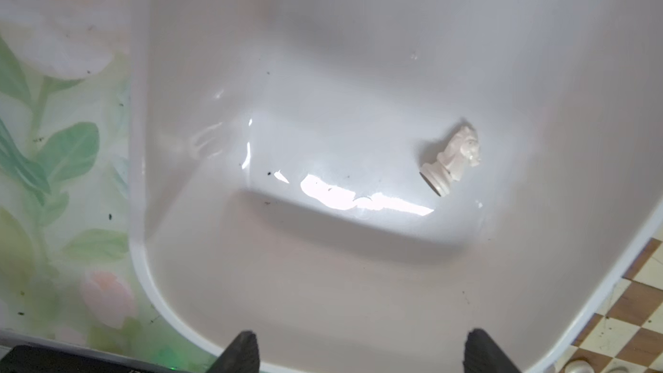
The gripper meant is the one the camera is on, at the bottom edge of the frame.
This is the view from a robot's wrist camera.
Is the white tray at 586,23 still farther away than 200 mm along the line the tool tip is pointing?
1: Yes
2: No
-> 2
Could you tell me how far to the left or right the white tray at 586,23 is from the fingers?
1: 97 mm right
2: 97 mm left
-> 1
